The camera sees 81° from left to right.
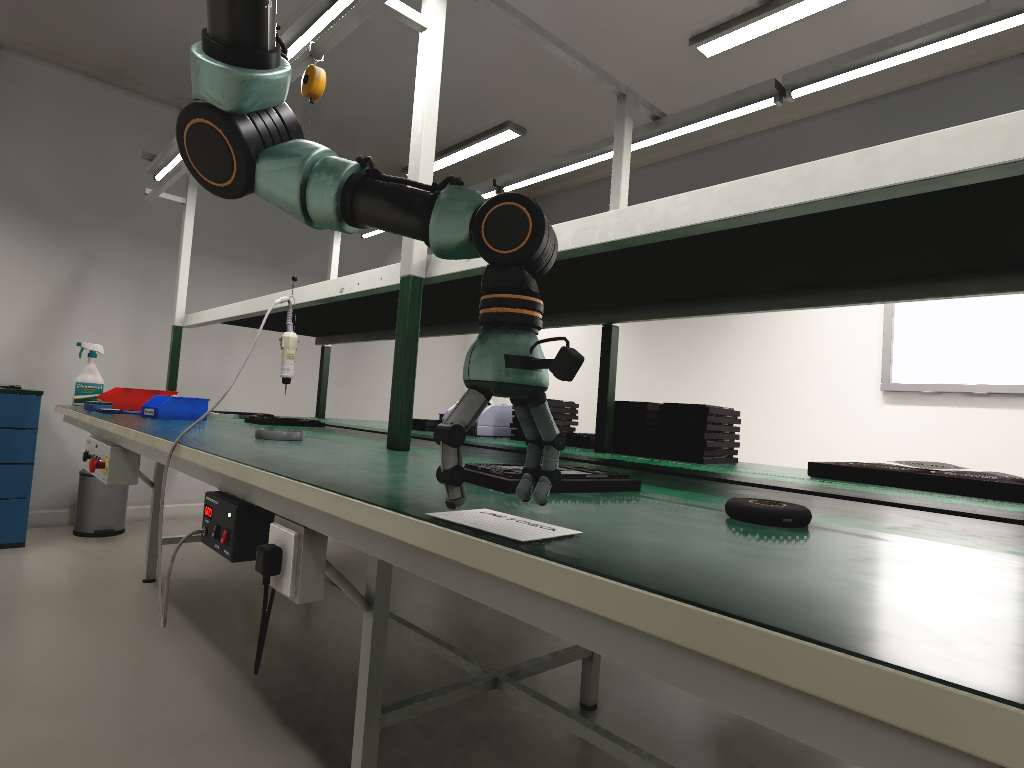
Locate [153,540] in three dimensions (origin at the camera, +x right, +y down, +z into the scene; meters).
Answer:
(-1.589, 0.693, 2.667)

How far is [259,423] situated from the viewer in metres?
2.052

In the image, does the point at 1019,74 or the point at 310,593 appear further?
the point at 1019,74

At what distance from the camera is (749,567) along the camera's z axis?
450 millimetres

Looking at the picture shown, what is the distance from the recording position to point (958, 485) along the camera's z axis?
1218mm

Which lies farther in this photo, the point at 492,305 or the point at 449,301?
the point at 449,301

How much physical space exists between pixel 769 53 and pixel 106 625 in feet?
12.310

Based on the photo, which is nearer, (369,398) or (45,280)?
(45,280)

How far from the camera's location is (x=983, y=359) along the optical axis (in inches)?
110.24

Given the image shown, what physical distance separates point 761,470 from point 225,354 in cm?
374.9

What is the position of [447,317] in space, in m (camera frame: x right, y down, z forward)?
(-0.237, -0.244, 2.210)

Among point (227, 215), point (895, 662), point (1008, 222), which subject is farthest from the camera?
point (227, 215)

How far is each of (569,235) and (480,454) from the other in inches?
22.74

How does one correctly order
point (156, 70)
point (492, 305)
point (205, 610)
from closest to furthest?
point (492, 305) < point (205, 610) < point (156, 70)

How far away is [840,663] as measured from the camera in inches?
11.47

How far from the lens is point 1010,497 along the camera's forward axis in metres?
1.154

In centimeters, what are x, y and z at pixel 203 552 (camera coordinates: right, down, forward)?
(-164.9, 90.1, 321.8)

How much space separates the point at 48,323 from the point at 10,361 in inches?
11.17

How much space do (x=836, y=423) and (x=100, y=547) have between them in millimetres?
3971

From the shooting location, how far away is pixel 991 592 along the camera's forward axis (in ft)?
1.396

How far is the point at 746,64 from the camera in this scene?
9.970ft

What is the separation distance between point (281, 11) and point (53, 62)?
5.508 feet

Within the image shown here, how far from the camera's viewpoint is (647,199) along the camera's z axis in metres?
4.279
